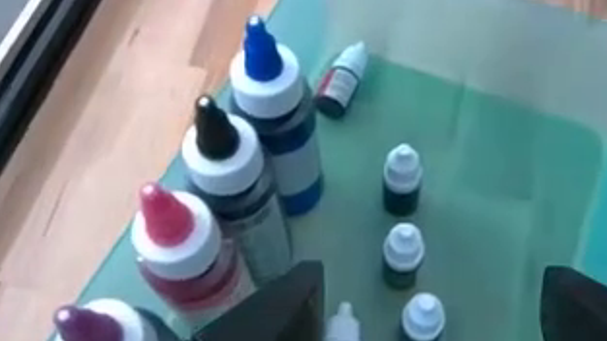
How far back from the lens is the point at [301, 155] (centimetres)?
28.3 cm
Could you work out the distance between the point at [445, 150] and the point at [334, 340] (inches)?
4.8 in
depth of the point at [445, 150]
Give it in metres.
0.336 m
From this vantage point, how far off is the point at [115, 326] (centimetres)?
20.0 cm
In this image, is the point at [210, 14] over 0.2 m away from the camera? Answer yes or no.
yes
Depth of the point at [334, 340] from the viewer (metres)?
0.276 m
